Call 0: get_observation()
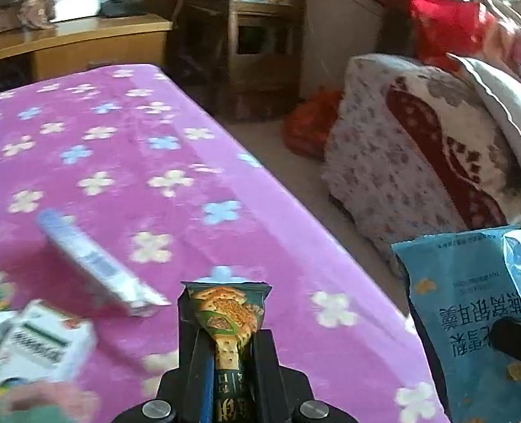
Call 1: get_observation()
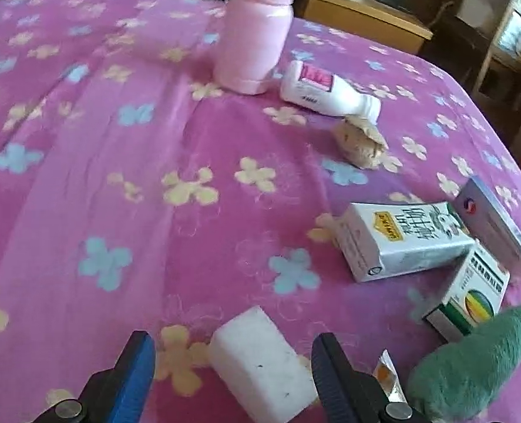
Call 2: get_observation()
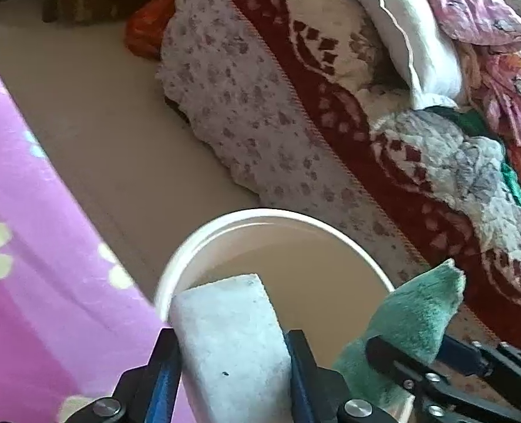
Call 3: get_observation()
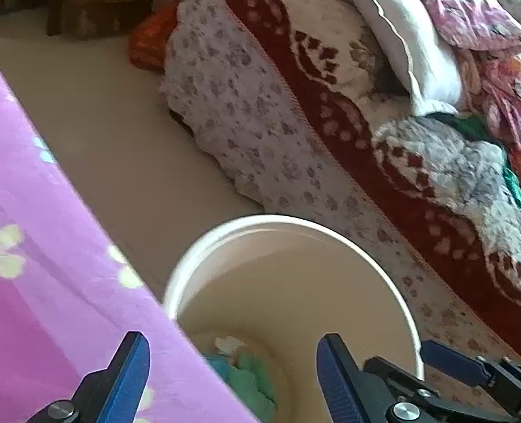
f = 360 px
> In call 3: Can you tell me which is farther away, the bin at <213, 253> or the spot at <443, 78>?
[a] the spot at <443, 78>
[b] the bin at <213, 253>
a
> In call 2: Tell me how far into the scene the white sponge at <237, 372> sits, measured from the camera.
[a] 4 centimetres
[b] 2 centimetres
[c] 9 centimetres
c
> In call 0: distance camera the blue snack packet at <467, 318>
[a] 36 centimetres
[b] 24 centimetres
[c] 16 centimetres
c
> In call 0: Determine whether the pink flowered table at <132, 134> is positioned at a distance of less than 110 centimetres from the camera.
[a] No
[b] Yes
b
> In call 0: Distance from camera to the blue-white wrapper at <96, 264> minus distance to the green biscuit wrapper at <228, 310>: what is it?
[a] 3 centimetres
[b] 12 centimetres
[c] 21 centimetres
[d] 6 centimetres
b
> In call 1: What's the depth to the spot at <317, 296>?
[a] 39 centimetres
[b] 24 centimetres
b
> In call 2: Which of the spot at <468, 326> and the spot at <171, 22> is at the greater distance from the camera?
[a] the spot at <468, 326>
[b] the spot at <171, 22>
b
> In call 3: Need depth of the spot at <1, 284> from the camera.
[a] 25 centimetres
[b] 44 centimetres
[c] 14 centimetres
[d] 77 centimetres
c
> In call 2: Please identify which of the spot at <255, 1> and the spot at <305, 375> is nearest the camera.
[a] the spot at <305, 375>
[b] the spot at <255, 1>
a
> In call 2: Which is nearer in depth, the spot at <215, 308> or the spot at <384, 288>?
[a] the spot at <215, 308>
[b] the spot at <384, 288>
a
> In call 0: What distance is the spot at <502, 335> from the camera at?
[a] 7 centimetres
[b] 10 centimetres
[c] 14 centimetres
c
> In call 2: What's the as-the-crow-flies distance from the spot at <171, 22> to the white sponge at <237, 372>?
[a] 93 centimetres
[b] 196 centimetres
a
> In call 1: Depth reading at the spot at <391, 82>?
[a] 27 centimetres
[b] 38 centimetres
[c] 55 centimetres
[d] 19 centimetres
c
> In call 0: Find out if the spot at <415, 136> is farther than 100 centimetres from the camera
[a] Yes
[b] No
b
